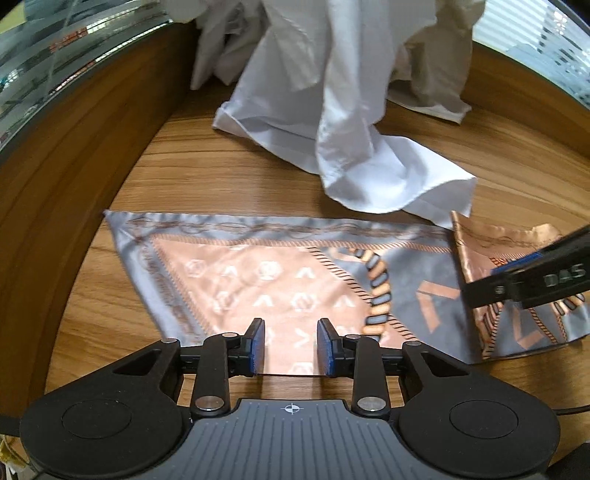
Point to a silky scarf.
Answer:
[280, 280]

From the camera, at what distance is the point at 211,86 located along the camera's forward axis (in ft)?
1.209

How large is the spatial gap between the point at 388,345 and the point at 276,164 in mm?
193

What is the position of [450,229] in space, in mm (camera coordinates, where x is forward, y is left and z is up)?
(222, -140, 25)

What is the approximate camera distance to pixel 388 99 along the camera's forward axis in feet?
1.182

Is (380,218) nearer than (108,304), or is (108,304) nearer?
(108,304)

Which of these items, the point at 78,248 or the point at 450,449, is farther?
the point at 78,248

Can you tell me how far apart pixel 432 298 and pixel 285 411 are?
0.546 ft

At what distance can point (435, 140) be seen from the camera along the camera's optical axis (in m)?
0.307

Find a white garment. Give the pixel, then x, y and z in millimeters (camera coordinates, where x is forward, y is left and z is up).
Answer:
(332, 122), at (186, -27, 98)

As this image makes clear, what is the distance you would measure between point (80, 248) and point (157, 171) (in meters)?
0.116

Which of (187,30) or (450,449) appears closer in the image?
(450,449)

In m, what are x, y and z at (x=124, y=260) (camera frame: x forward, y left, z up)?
(0.201, 0.142, -0.003)

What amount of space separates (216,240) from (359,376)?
168 mm

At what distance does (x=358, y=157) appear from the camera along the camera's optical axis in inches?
7.73

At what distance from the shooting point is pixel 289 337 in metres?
0.175

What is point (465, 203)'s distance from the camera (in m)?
0.227

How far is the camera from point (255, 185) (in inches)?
9.75

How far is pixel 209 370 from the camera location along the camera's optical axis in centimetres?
7.5
